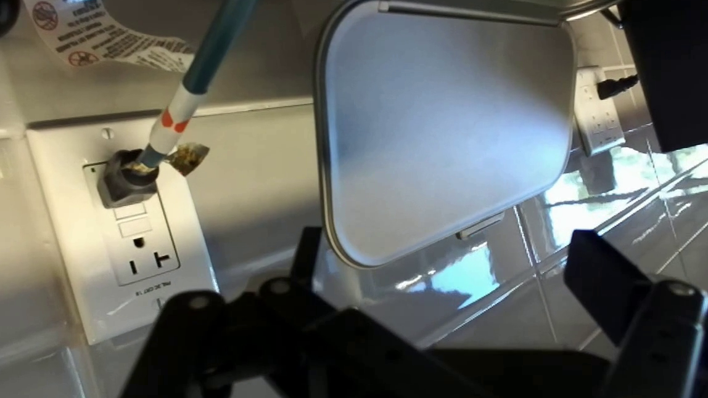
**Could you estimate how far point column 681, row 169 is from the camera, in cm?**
84.6

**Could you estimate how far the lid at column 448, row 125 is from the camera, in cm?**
22.3

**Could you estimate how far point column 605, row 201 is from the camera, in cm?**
63.1

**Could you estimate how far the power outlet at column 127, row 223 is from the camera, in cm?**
24.4

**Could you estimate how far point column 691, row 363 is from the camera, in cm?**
8.3

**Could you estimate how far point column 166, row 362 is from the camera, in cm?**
8.9

